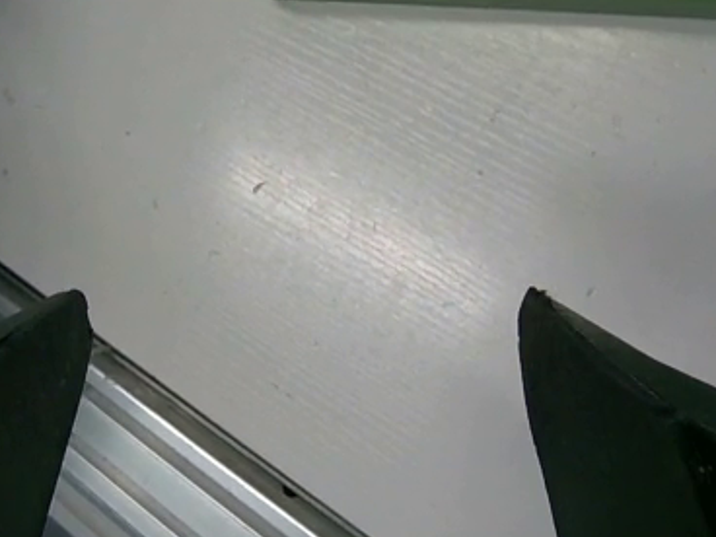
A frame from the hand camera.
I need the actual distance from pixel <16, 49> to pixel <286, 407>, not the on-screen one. 23.8 centimetres
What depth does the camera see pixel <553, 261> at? 28.8 centimetres
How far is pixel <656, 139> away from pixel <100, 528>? 32.1 centimetres
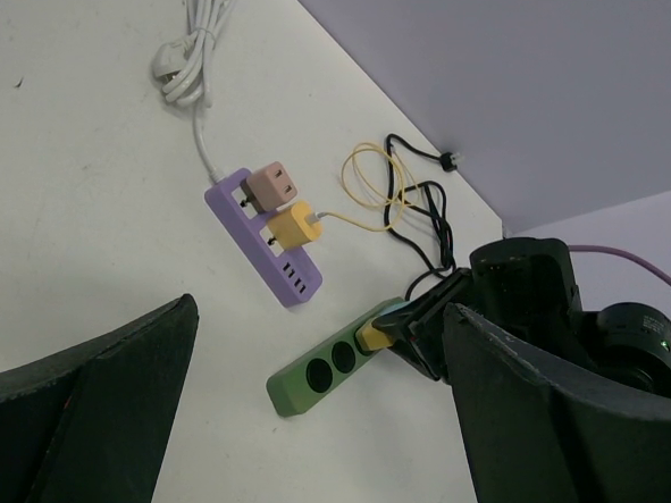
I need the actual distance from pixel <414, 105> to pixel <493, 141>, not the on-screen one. 17.4 centimetres
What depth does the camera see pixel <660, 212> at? 89.1 centimetres
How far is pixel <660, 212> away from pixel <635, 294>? 18.2 centimetres
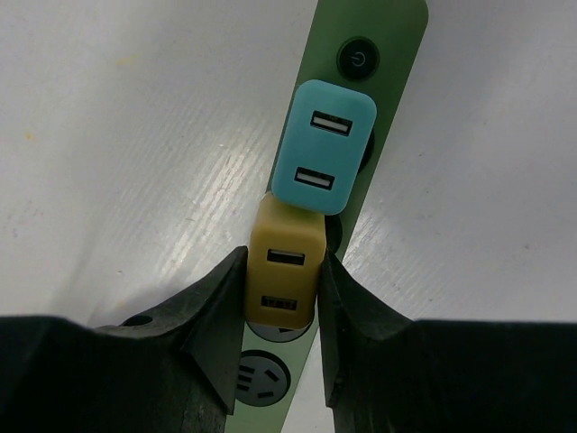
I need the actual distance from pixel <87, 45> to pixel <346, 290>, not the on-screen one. 16.3 centimetres
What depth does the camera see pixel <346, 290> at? 9.9 centimetres
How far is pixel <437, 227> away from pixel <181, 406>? 15.3 centimetres
